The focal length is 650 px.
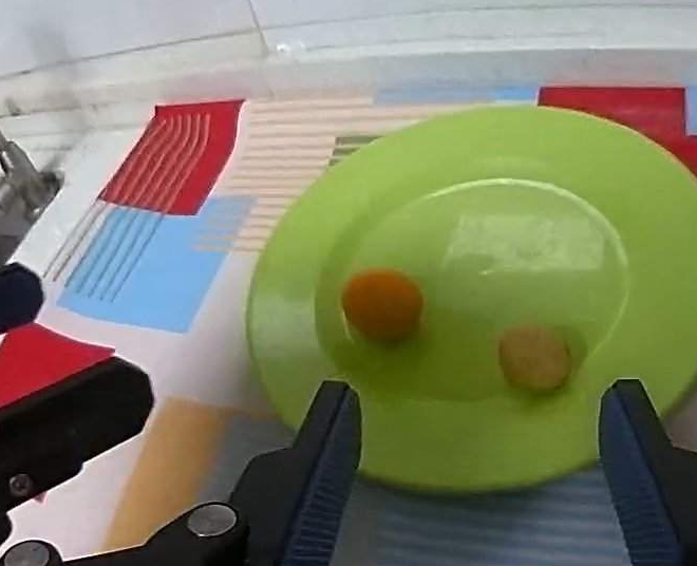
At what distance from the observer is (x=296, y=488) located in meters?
0.09

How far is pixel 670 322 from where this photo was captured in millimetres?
233

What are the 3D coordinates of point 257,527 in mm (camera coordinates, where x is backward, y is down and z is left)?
(-85, 33, 14)

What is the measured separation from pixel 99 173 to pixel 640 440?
0.47 m

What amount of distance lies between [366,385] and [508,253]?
0.09 metres

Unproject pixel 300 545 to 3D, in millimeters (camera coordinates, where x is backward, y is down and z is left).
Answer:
(-84, 36, 8)

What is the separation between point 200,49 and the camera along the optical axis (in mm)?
440

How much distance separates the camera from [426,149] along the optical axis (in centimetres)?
34.4

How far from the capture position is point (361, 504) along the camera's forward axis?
0.799 feet

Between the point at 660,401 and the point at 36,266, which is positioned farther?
the point at 36,266

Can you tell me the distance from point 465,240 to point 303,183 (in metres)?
0.12

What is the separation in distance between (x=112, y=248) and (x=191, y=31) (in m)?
0.16

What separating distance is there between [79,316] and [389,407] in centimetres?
21.0

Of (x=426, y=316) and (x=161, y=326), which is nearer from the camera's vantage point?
(x=426, y=316)

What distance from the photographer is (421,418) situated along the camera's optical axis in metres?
0.25

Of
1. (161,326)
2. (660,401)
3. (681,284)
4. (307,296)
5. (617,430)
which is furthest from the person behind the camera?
(161,326)

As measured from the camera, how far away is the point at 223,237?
37.5 cm

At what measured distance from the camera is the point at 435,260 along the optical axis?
1.007ft

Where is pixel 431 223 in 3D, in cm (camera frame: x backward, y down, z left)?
(-32.2, -3.0, -4.1)

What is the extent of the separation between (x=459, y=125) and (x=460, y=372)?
149mm

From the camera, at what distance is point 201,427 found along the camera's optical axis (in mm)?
291

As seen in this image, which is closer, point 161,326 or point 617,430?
point 617,430

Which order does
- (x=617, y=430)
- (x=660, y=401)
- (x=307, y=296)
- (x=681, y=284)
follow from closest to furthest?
(x=617, y=430), (x=660, y=401), (x=681, y=284), (x=307, y=296)
